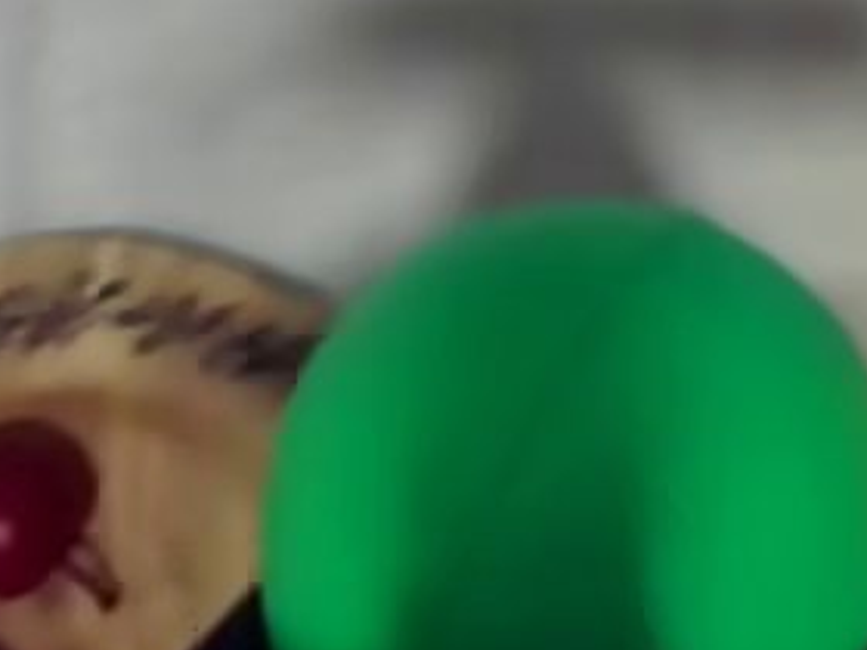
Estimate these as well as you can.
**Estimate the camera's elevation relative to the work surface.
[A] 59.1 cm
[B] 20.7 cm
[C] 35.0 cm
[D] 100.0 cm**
[C] 35.0 cm

